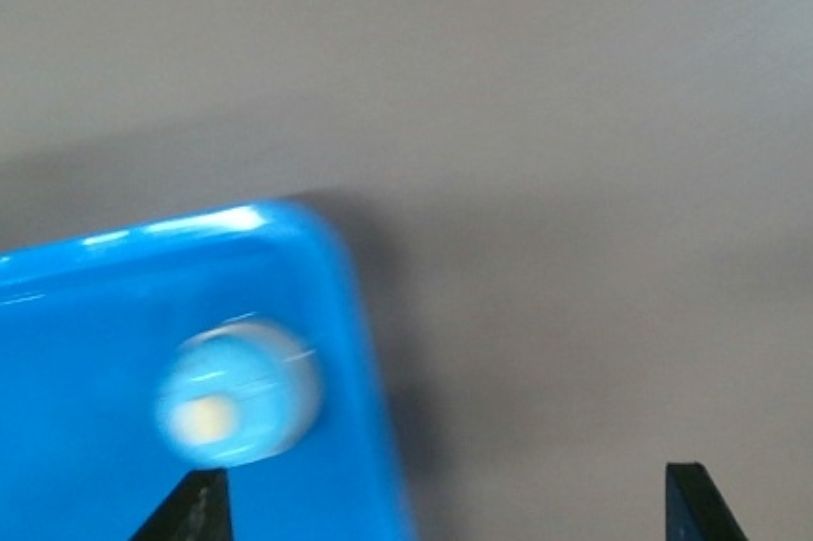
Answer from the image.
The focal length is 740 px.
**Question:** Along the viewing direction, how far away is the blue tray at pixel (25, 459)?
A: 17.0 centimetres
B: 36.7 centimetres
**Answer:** B: 36.7 centimetres

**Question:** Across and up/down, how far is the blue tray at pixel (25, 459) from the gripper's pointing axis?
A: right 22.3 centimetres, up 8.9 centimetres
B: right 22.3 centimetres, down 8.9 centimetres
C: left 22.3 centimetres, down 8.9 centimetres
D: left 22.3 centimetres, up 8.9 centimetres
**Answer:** C: left 22.3 centimetres, down 8.9 centimetres

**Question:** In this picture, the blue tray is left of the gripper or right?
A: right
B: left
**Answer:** B: left

